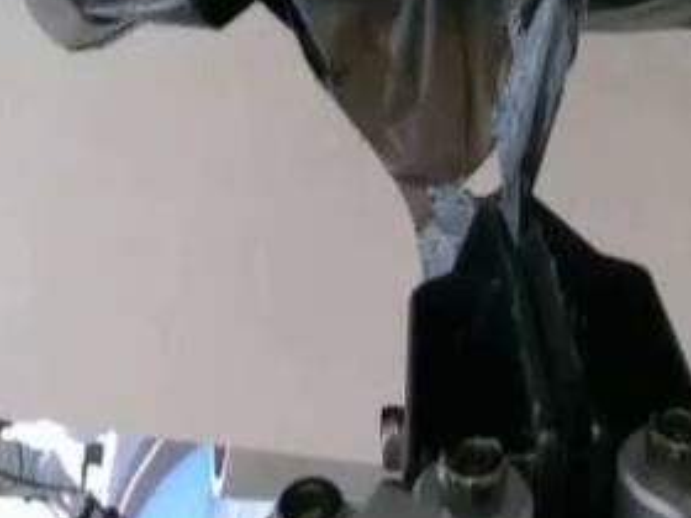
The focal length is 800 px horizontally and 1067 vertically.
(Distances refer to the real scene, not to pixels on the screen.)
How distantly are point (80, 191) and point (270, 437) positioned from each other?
233mm

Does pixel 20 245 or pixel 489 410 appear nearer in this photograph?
pixel 489 410

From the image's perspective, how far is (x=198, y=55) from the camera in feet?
1.277

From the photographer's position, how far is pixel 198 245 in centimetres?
47.9

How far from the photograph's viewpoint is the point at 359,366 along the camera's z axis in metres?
0.563

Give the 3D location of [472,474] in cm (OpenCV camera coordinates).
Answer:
(1.5, 1.9, 9.1)

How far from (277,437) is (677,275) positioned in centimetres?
30.7

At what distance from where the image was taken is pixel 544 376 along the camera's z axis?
108mm

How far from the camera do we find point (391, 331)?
0.537m

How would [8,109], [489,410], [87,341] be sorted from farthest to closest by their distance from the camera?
[87,341] > [8,109] > [489,410]

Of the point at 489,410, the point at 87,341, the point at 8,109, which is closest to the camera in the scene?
the point at 489,410

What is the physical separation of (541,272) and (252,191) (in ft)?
1.100

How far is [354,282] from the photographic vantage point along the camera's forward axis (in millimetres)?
503

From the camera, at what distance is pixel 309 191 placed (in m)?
0.450

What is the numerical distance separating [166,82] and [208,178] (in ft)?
0.181

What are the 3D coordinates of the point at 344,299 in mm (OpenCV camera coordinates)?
(1, 20, 513)

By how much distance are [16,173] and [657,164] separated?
0.349 metres

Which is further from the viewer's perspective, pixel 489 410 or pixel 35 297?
pixel 35 297

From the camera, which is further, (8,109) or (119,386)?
(119,386)

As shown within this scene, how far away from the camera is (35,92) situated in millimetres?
404

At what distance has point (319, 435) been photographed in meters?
0.622

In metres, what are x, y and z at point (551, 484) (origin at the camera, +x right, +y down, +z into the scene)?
(0.026, 0.021, 0.099)
